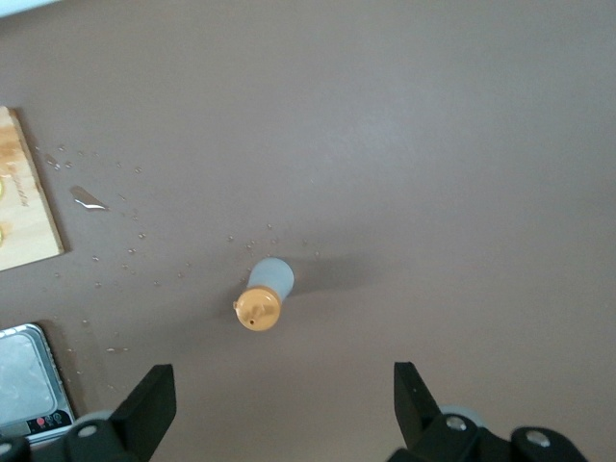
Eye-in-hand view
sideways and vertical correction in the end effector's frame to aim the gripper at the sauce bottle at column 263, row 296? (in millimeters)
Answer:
left by 43 millimeters, down by 51 millimeters
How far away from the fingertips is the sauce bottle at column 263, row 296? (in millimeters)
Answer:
289 millimeters
